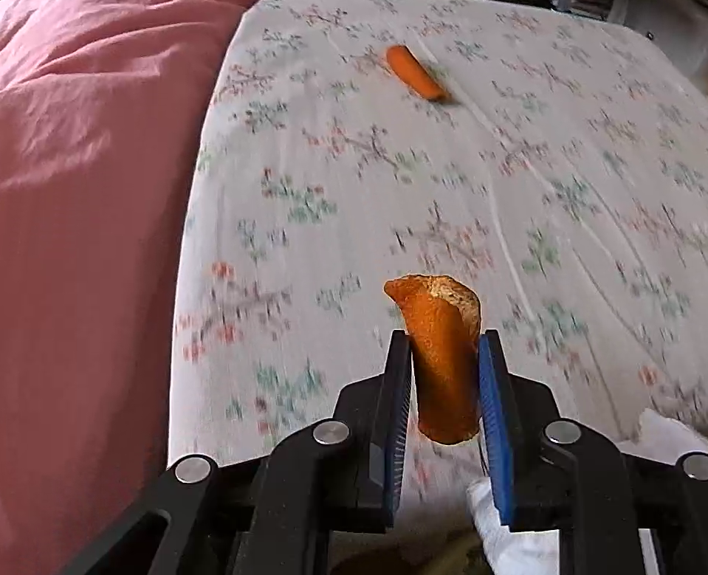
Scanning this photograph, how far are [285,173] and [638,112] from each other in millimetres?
324

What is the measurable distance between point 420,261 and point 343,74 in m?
0.190

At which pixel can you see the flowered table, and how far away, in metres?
[514,164], 0.280 metres

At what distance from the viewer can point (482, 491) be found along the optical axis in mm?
161

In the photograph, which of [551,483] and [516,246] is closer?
[551,483]

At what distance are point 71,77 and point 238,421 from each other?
27.5 cm

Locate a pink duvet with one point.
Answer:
(12,135)

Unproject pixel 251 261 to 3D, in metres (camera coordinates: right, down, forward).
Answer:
(-0.051, -0.012, 0.223)

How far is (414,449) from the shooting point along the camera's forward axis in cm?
17.1

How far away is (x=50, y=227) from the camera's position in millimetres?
221

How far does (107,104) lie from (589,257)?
334 mm

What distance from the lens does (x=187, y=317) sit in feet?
0.665

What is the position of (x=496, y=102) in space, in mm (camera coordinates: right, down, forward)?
(109, -145, 323)

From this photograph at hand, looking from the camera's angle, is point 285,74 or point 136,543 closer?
point 136,543

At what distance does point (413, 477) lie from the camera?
166mm

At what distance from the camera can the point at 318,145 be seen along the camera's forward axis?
0.918 ft

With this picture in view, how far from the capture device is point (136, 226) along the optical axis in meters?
0.261

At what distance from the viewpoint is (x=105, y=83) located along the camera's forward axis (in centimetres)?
27.4
